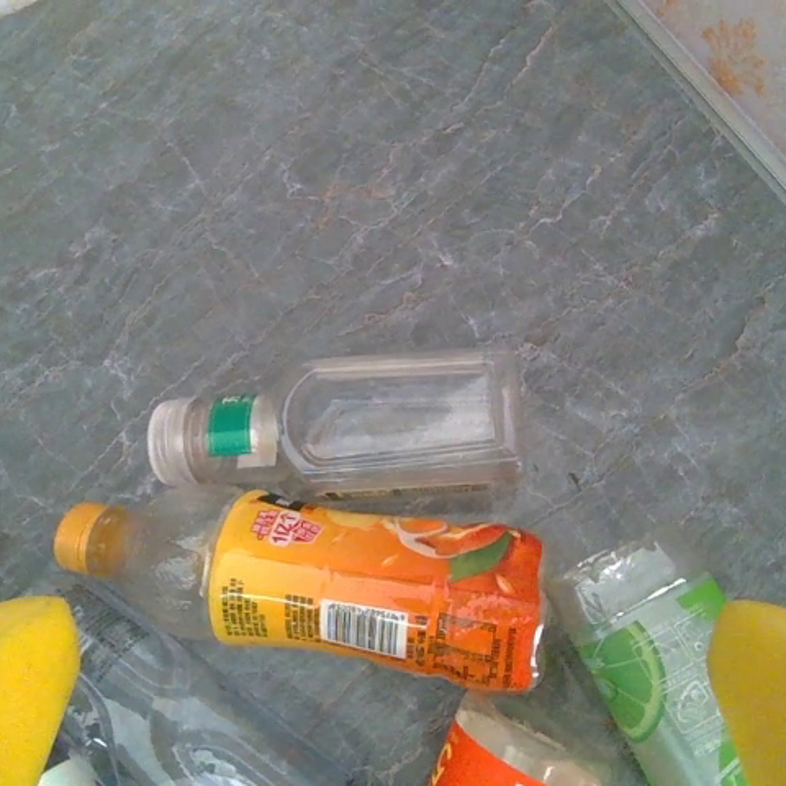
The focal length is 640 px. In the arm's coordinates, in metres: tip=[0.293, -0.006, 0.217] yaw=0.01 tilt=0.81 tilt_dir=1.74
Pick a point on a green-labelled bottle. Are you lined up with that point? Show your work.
Green-labelled bottle: pixel (647, 672)
Going straight down, the gripper lands at: (456, 620)
Gap right in the image ≈ 0.065 m
Gap up in the image ≈ -0.017 m
Image right, in the arm's axes = (cos(yaw), sin(yaw)) = (cos(0.01), sin(0.01)) = (1.000, 0.010)
Image up, in the arm's axes = (-sin(yaw), cos(yaw)) = (-0.010, 1.000)
Move = gap right × image right + gap up × image up = 0.065 × (1.000, 0.010) + (-0.017) × (-0.010, 1.000) = (0.065, -0.016) m
Goal = tip + move = (0.293, -0.006) + (0.065, -0.016) = (0.358, -0.022) m
Distance to move = √(0.065² + (-0.016)²) = 0.067 m
Lined up (within 0.02 m)? 0.067 ≥ 0.02, so no
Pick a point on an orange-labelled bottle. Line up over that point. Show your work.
Orange-labelled bottle: pixel (370, 598)
Going straight down, the gripper lands at: (456, 620)
Gap right in the image ≈ -0.031 m
Gap up in the image ≈ 0.007 m
Image right, in the arm's axes = (cos(yaw), sin(yaw)) = (cos(0.01), sin(0.01)) = (1.000, 0.010)
Image up, in the arm's axes = (-sin(yaw), cos(yaw)) = (-0.010, 1.000)
Move = gap right × image right + gap up × image up = -0.031 × (1.000, 0.010) + 0.007 × (-0.010, 1.000) = (-0.031, 0.007) m
Goal = tip + move = (0.293, -0.006) + (-0.031, 0.007) = (0.262, 0.001) m
Distance to move = √((-0.031)² + 0.007²) = 0.032 m
Lined up to begin with (within 0.02 m)? 0.032 ≥ 0.02, so no
